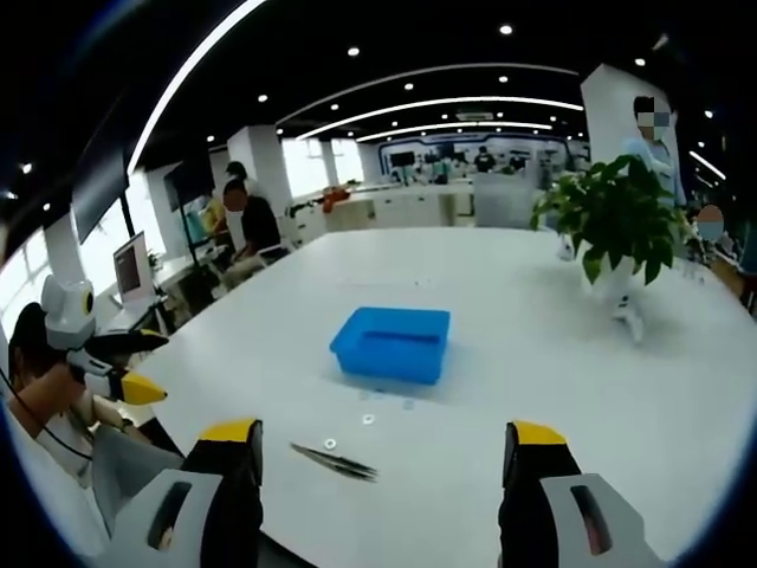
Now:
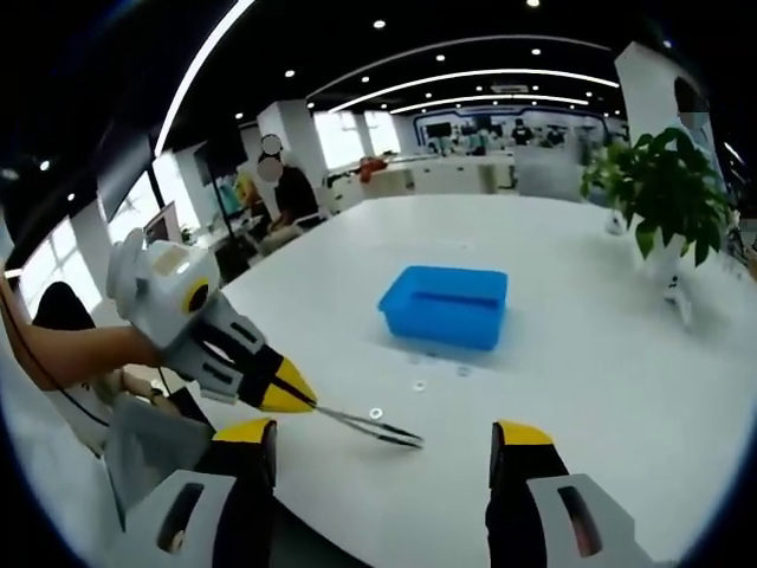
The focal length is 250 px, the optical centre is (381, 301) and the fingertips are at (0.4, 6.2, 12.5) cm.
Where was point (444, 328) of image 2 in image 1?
[389, 366]
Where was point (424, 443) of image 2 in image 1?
[377, 474]
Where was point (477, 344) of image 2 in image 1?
[421, 379]
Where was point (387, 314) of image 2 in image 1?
[338, 354]
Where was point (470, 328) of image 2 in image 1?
[414, 364]
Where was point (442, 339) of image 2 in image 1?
[390, 375]
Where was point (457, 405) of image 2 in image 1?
[403, 436]
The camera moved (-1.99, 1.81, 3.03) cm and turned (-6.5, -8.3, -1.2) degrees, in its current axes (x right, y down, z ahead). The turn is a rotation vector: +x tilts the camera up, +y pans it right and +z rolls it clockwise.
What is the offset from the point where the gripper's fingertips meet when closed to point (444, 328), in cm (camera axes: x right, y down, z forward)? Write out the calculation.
In image 1: (389, 366)
Lens distortion: small
Corrected for the turn = (389, 366) rotated by (6.5, 8.3, 1.2) degrees = (424, 338)
Parallax in x = 424 - 444 = -20 px
Pixels from centre = 424 - 381 = 43 px
Depth = (focal length * move right - pixels from centre * move ahead) / parallax = (250 * (-1.99) - 43 * 3.03) / (-20) = (-497.5 - 130.29) / (-20) = -627.79 / (-20) = 31.4 cm
Right of the camera = (x - centre x) * depth / focal length = (444 - 381) * 31.4 / 250 = 7.9 cm
Down from the camera = (y - centre y) * depth / focal length = (328 - 301) * 31.4 / 250 = 3.4 cm
Offset = (right, down, depth) - fingertips = (7.9, 3.4, 31.4) - (0.4, 6.2, 12.5) = (7.5, -2.8, 18.9) cm
If I closed now, would that point be between the fingertips? no
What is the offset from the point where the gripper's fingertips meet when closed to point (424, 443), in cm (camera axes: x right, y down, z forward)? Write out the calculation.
In image 1: (377, 474)
Lens distortion: too large to triangulate
Estimated depth ≈ 22.0 cm
Right of the camera ≈ 4.3 cm
Down from the camera ≈ 14.2 cm
Offset = (right, down, depth) - fingertips = (4.3, 14.2, 22.0) - (0.4, 6.2, 12.5) = (3.9, 8.0, 9.5) cm
If I closed now, would that point be between the fingertips? no
